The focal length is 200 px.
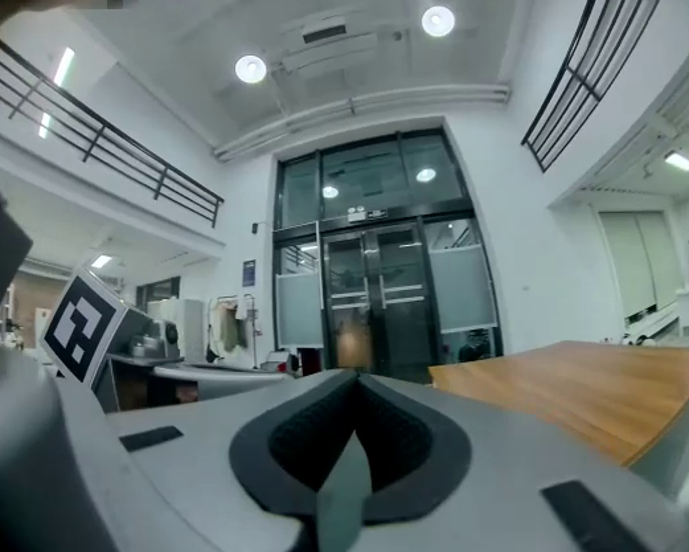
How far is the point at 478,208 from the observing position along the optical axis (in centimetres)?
242.8

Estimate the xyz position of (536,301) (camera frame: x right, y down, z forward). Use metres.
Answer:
(2.450, 0.332, 1.924)

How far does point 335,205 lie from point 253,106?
2.903 meters

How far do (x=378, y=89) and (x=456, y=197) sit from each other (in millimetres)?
2643

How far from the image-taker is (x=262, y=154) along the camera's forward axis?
3.582 meters

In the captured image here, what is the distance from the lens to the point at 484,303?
239.5 cm

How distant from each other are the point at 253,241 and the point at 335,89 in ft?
11.091

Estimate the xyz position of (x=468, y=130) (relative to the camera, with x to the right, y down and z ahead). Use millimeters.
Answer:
(2031, -2445, 2532)

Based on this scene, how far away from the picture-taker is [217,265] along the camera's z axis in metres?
3.390

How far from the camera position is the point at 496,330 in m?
2.288

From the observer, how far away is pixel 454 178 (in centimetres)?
282.9

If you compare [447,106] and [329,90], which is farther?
[329,90]

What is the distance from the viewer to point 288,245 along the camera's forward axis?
11.153ft

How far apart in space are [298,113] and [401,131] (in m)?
1.876

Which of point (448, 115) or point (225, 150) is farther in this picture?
point (225, 150)

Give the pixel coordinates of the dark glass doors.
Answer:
[373, 297]

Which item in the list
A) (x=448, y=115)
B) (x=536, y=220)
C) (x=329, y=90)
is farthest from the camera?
(x=329, y=90)

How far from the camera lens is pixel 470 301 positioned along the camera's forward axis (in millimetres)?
2464
